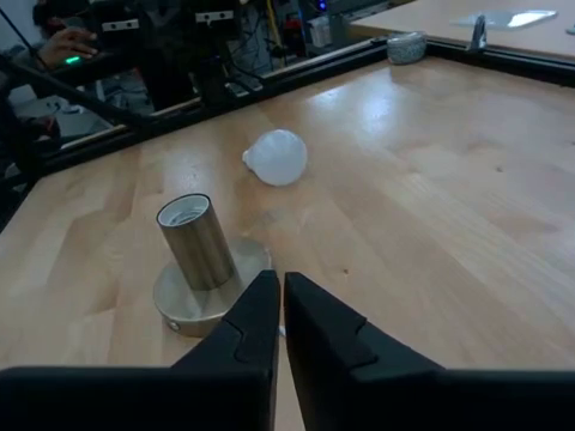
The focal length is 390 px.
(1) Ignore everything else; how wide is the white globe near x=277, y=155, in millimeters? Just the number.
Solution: 59
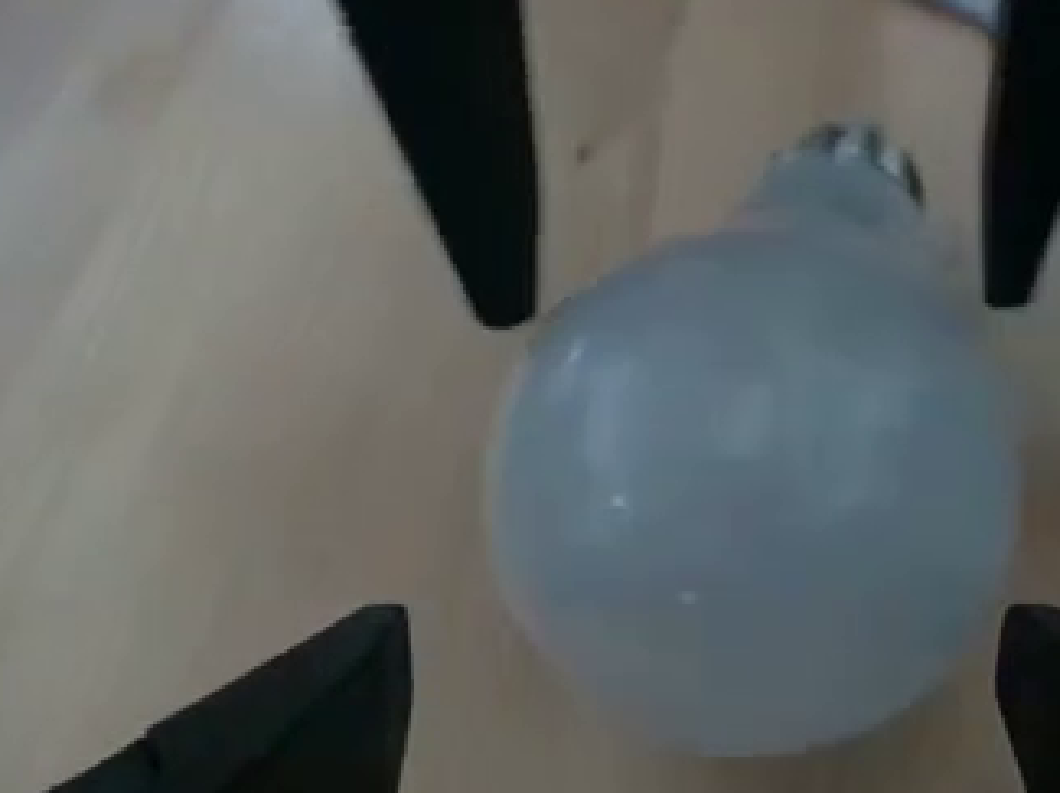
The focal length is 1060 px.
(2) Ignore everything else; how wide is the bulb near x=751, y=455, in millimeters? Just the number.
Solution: 53
